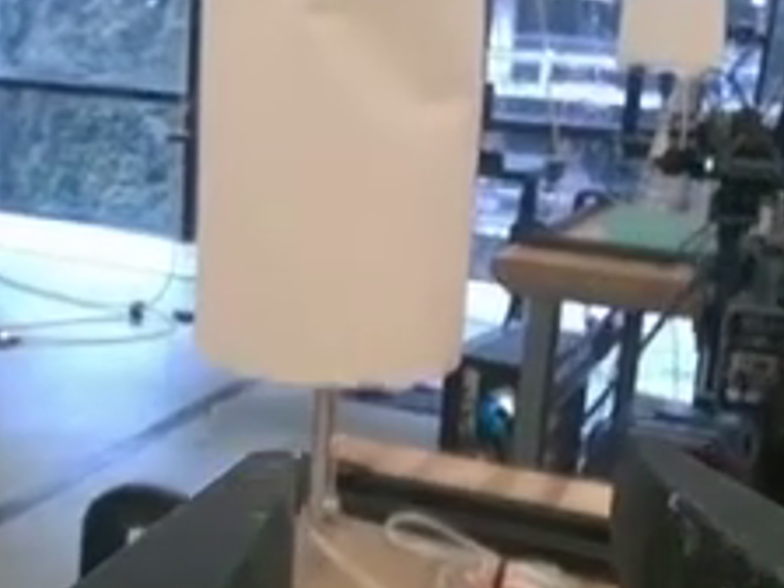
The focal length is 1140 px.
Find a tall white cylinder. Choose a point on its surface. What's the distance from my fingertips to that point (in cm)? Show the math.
Where the fingertips would meet: pixel (469, 500), depth ≈ 11.0 cm
Tall white cylinder: pixel (344, 12), depth ≈ 57.3 cm
Ahead = object depth - fingertip depth = 57.3 - 11.0 = 46.3 cm
Right of the fingertips ≈ -2.0 cm
Down from the fingertips ≈ -16.5 cm
Distance = √(ahead² + right² + down²) = √(46.3² + (-2.0)² + (-16.5)²) = 49.2 cm
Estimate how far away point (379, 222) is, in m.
0.60
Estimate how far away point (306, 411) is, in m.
3.93
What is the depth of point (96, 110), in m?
5.53
